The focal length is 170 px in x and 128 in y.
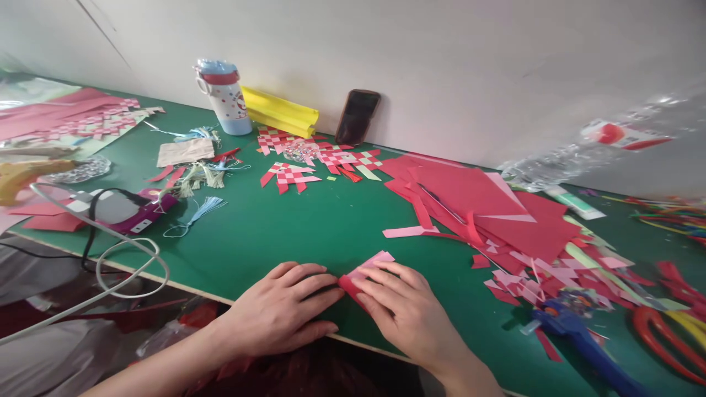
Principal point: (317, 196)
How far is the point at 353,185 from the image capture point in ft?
1.324

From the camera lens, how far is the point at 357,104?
0.430 metres

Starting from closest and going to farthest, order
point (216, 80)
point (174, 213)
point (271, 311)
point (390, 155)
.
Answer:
point (271, 311), point (174, 213), point (216, 80), point (390, 155)

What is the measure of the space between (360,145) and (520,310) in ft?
1.721

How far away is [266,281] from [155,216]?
24.9cm

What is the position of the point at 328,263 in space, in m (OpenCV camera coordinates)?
(0.018, 0.140, 0.274)

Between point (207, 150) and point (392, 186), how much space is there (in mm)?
472

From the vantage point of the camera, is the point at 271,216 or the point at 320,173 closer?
the point at 271,216

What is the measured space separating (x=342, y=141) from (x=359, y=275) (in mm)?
434

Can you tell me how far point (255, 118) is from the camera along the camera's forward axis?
0.508 metres

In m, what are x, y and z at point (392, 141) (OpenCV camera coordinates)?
(0.217, -0.213, 0.503)

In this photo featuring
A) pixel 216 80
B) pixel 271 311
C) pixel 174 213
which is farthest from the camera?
pixel 216 80

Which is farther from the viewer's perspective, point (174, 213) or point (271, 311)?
point (174, 213)

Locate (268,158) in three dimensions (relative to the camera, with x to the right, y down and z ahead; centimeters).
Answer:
(-12.8, -13.1, 44.7)

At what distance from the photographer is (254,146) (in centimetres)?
47.5

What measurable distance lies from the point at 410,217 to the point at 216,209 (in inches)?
15.18

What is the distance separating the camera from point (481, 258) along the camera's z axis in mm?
309

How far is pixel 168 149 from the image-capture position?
0.431m

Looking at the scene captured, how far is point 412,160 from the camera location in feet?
1.609

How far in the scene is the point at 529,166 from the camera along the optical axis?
408 millimetres

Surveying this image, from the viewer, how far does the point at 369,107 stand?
1.397 feet

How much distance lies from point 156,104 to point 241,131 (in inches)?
14.81

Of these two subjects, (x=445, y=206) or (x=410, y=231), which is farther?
(x=445, y=206)
